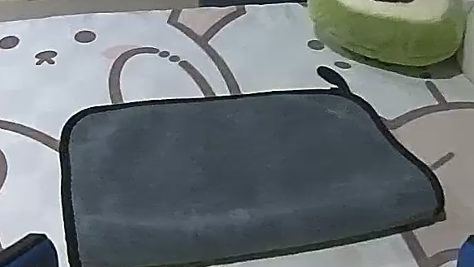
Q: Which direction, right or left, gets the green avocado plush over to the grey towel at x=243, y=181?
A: left
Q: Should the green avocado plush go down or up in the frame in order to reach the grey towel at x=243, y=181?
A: down
